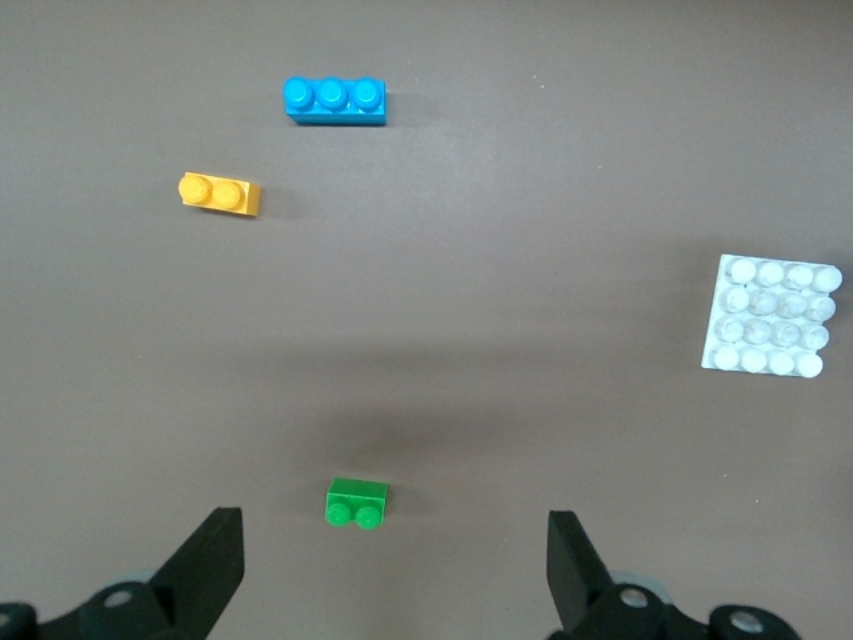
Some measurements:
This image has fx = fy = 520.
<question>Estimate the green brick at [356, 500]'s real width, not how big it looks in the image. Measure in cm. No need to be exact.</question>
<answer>approximately 4 cm</answer>
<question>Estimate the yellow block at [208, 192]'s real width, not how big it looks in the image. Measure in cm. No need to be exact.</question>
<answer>approximately 3 cm</answer>
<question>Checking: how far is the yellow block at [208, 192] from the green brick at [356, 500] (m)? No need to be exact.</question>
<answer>approximately 0.35 m</answer>
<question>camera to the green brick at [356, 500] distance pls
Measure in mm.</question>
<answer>approximately 559 mm</answer>
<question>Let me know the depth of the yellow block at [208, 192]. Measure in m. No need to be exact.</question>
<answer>approximately 0.49 m</answer>
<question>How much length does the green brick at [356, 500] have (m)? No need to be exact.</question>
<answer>approximately 0.06 m</answer>
